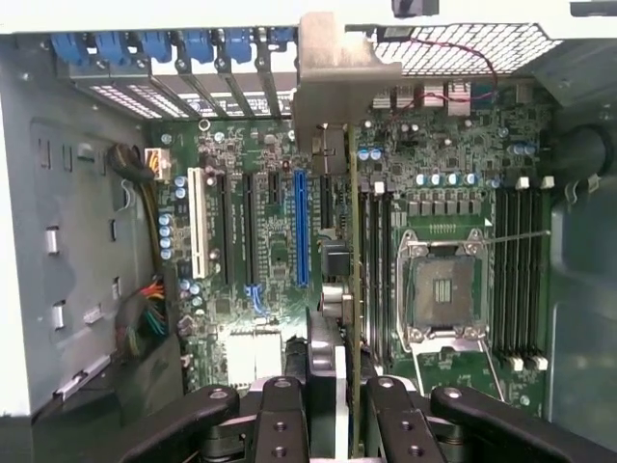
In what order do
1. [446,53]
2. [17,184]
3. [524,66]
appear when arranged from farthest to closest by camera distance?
[524,66] → [446,53] → [17,184]

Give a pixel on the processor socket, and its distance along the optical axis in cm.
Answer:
[443,289], 31.3 cm

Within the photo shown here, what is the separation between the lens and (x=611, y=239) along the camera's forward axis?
0.820 ft

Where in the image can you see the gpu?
(334, 92)

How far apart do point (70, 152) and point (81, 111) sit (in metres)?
0.028

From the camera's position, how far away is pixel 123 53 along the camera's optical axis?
0.181m

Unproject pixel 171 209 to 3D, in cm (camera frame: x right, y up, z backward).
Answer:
(-10.9, 2.1, -30.3)

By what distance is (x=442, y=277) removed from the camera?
1.020 ft

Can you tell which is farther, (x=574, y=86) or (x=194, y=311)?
(x=194, y=311)

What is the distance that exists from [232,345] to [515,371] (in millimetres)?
240

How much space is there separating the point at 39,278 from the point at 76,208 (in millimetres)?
48

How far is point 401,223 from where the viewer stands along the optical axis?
1.011 ft

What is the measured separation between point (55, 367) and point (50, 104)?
5.13 inches

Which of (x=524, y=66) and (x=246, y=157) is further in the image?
(x=246, y=157)

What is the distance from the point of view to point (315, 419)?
11.2 centimetres

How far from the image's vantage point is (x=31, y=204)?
0.172 metres

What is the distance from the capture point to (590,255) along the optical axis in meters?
0.269

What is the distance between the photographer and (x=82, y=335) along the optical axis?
20.9 centimetres

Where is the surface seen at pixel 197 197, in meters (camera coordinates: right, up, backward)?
(-0.085, 0.030, -0.292)
